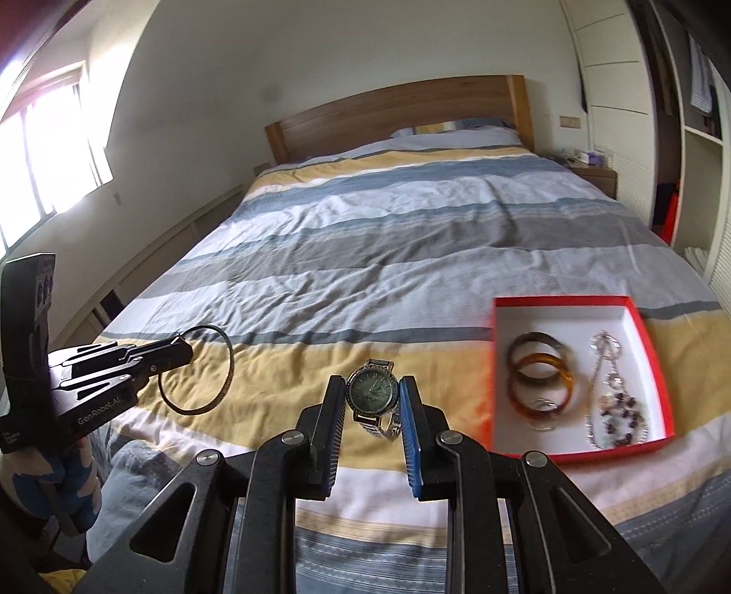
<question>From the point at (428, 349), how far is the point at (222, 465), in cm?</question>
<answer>30.6 cm</answer>
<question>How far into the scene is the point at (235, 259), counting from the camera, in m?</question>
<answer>0.783 m</answer>
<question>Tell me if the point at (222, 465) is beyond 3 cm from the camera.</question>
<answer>yes</answer>
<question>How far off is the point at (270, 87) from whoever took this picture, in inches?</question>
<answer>59.6 in</answer>
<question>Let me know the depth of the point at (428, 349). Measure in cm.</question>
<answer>34.8 cm</answer>
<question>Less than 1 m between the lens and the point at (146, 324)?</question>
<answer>yes</answer>
